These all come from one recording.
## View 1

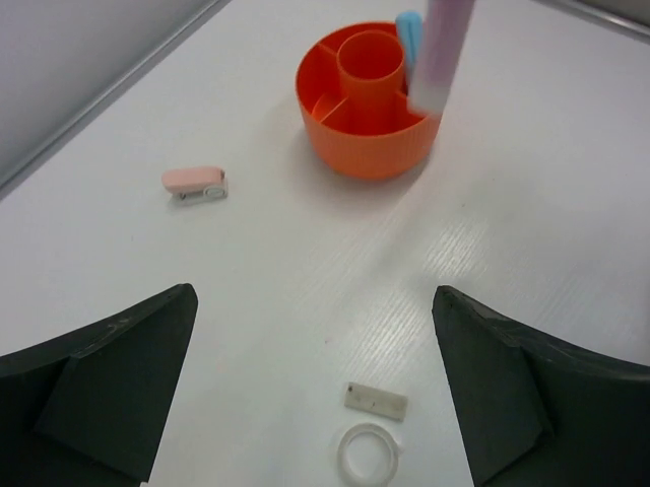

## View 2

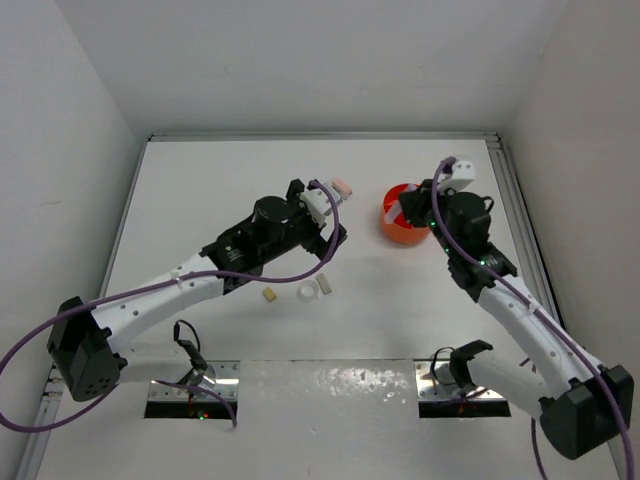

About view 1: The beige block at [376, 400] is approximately 2.2 cm in width.
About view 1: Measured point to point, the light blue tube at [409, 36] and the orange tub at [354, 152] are 11.4 cm apart.
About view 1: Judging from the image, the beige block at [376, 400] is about 5.5 cm long.
